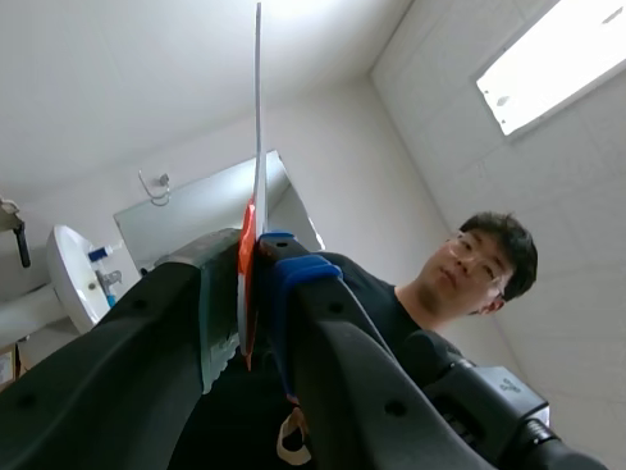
When you look at this picture and think about how far things are from the camera, which would you say is nearer, the person located at 484,270 or the spot at pixel 540,196? Format: JSON
=> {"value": "person located at 484,270"}
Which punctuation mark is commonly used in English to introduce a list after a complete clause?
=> A colon
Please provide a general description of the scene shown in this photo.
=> The photo shows a tilted, low-angle view of a white-walled bathroom, with dark gripper fingers in the foreground. A person wearing glasses and a dark top looks down towards the camera from the right. A sink and a mirror are visible on the left, and a bright light is set in the ceiling at the upper right.
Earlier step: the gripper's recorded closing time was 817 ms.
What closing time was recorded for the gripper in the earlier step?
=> The recorded closing time was 817 ms.
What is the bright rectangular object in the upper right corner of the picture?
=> A ceiling light
Find the distance between the spot at pixel 330,170 and the camera. Measure in feet. Format: JSON
=> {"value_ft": 7.9}
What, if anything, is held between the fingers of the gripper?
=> The gripper is holding a thin, flat object seen edge-on, with a pale upper part and an orange-red part lower down.
Checking: how far is the spot at pixel 95,199 from my camera right now? Measure in feet. Format: JSON
=> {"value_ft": 7.3}
